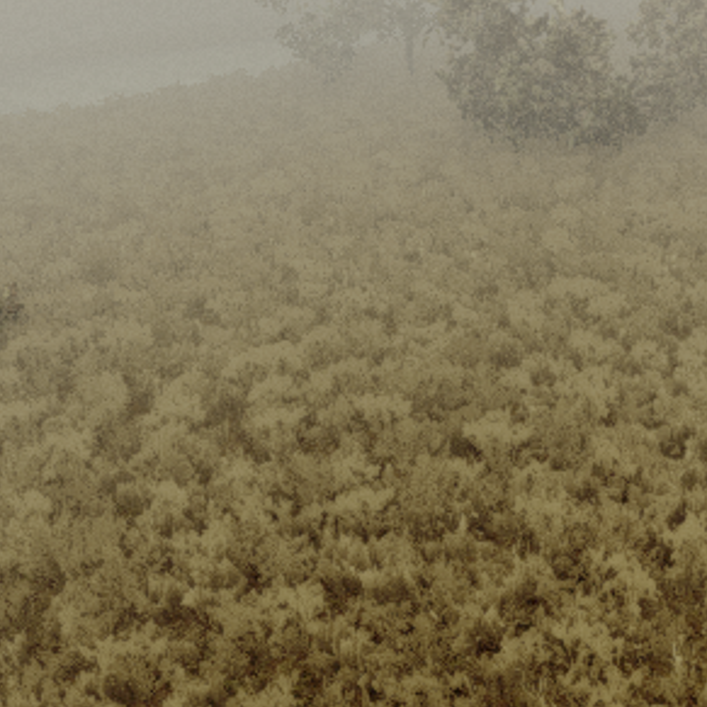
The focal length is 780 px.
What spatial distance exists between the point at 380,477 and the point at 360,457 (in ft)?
2.15

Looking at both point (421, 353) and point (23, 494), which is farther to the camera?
point (421, 353)

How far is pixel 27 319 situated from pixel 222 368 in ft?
14.5

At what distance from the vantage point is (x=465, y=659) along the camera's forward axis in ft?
18.6

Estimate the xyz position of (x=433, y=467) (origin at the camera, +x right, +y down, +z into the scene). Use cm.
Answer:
(78, 104, 719)

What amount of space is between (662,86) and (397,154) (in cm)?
668

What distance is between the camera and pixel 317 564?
669 centimetres

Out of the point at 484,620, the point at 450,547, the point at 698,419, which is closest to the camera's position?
the point at 484,620

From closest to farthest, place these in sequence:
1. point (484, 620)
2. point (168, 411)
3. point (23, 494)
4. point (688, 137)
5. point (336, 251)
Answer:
point (484, 620), point (23, 494), point (168, 411), point (336, 251), point (688, 137)

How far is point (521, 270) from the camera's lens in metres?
11.9

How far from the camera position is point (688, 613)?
5885 millimetres

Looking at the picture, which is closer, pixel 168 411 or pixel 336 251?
pixel 168 411

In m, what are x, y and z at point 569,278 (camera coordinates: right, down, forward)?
(3.08, -1.07, 10.57)

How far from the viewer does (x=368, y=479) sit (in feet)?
25.2

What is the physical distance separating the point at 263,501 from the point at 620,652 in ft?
12.5

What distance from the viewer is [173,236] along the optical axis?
15304mm

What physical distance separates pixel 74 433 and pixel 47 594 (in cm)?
173

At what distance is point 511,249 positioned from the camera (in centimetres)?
1183

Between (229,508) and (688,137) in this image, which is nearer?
(229,508)

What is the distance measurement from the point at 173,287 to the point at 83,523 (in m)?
5.72

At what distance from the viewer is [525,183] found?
15.0m

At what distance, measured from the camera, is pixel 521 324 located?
992 centimetres

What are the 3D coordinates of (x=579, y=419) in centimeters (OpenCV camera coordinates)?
(240, 68, 791)
